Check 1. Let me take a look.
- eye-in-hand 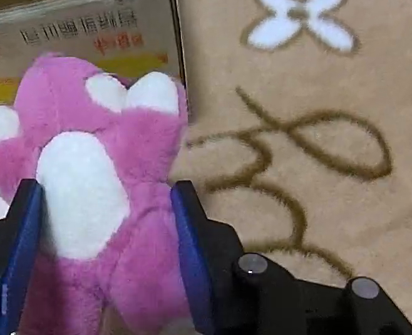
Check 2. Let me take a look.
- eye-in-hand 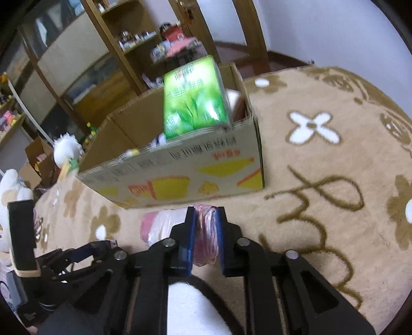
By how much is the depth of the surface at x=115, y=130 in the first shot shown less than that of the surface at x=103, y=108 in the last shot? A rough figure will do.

104 centimetres

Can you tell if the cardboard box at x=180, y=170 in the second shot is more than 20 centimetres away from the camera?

no

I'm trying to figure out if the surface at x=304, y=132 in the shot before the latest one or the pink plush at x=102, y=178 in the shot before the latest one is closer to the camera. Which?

the pink plush at x=102, y=178 in the shot before the latest one

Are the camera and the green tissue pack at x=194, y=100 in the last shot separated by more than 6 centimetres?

yes

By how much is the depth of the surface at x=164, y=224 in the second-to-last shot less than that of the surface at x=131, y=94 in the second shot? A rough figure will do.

105 centimetres

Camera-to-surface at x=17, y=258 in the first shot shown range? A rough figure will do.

8 centimetres

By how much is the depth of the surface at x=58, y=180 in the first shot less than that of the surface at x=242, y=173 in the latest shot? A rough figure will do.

5 centimetres

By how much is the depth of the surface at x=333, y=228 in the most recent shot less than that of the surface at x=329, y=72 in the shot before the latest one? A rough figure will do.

14 centimetres

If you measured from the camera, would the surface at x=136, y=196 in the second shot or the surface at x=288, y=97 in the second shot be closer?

the surface at x=136, y=196 in the second shot

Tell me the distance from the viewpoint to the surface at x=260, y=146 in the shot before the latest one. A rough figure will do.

24 centimetres

